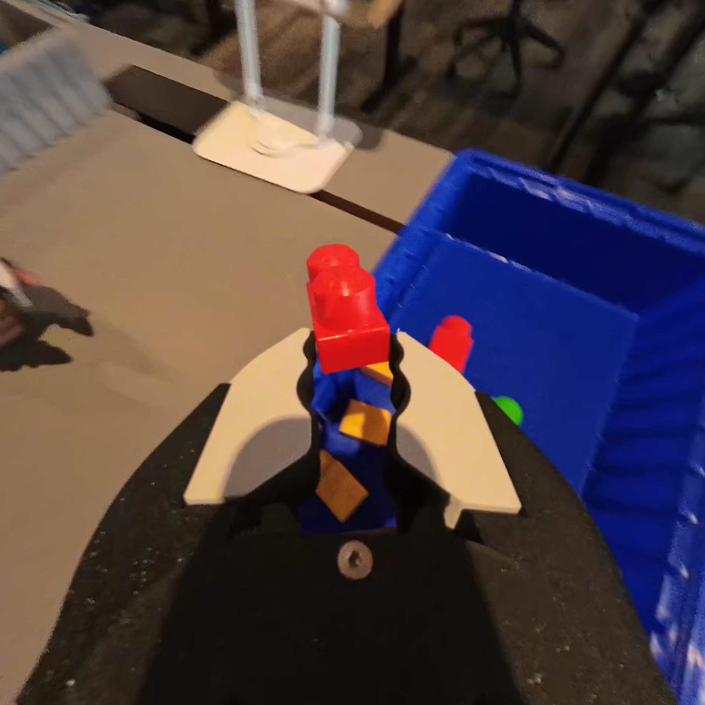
camera-to-red two-stud block at [349, 324] distance	0.120 m
the blue bin at [534, 305] distance from the red two-stud block at [349, 324]	0.310 m
the blue bin at [534, 305] range from camera	0.343 m
distance from camera to point [278, 283]	0.371 m
